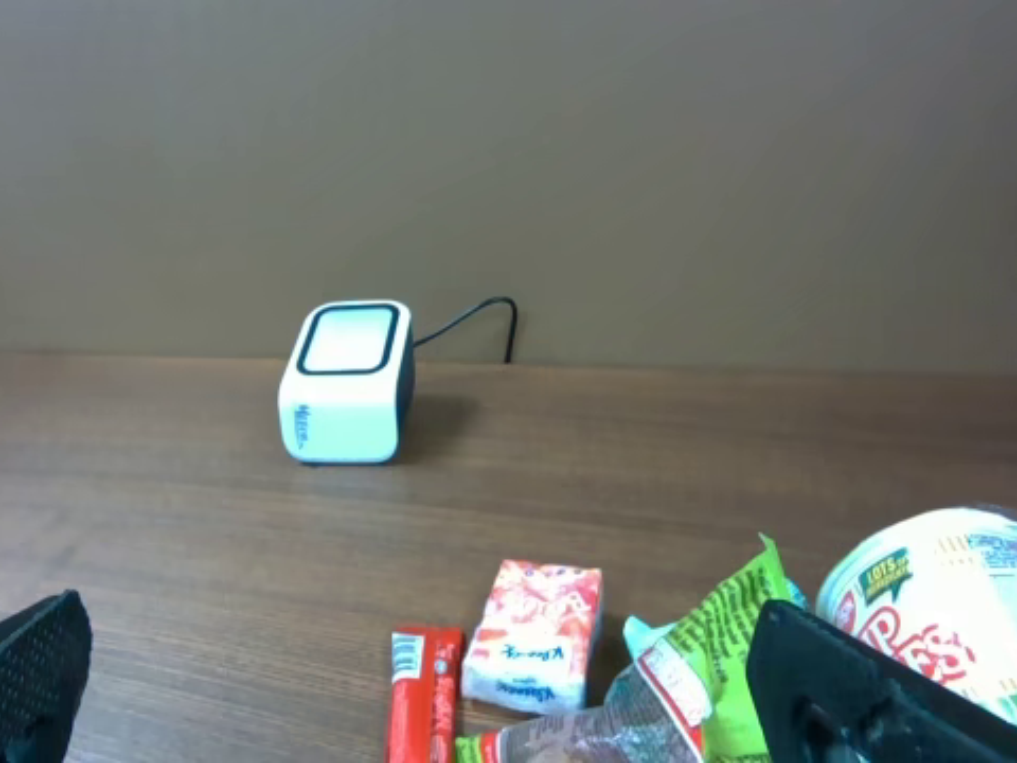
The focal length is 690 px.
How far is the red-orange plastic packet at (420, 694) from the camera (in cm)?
30.7
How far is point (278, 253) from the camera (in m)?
0.66
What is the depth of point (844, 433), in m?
0.48
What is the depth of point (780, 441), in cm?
47.6
